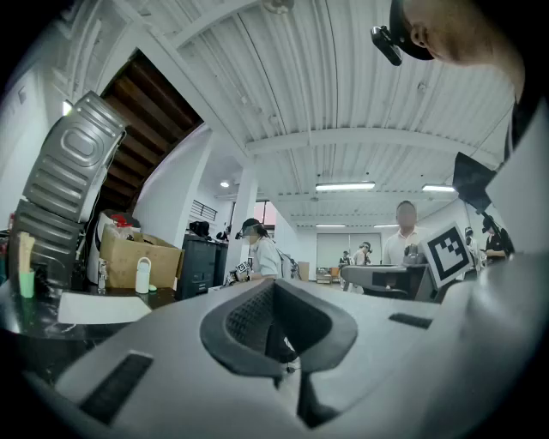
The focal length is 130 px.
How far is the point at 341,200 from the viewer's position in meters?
3.25

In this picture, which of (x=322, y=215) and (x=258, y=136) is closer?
(x=258, y=136)

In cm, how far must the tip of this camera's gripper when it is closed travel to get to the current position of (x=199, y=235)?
168.3

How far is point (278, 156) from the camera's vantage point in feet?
7.26

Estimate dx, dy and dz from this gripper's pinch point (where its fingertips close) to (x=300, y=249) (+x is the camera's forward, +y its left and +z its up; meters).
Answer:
(4.500, -0.954, -1.124)

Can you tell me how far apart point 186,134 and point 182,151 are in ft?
0.99

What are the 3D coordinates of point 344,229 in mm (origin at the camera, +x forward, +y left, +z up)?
(4426, -2581, -425)

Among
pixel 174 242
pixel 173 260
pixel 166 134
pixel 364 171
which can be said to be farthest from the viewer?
pixel 364 171

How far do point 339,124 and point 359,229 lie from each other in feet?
13.06

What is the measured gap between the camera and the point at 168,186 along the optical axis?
53.73 inches

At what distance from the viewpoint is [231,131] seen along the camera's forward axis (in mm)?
1470

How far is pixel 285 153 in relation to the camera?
2124 millimetres

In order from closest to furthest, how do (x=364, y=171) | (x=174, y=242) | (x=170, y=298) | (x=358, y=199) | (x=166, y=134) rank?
1. (x=170, y=298)
2. (x=174, y=242)
3. (x=166, y=134)
4. (x=364, y=171)
5. (x=358, y=199)

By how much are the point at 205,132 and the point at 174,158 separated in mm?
637

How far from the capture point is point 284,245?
4593 mm

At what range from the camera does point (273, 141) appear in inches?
70.68

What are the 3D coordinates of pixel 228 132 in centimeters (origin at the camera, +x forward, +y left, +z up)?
(146.5, 59.8, 112.1)

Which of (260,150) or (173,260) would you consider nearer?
(173,260)

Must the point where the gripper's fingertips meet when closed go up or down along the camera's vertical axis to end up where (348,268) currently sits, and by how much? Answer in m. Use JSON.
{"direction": "down", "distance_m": 0.025}

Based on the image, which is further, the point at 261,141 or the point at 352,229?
the point at 352,229

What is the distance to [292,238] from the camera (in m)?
4.60

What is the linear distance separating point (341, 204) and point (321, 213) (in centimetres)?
104.2

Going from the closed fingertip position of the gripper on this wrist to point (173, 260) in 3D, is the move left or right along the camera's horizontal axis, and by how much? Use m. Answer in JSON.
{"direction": "left", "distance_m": 0.780}

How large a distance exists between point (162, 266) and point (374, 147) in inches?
119.96

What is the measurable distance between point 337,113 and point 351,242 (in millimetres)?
4171

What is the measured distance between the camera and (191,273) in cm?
126.4

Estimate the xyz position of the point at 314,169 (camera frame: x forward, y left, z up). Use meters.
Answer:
(2.283, -0.748, 0.911)
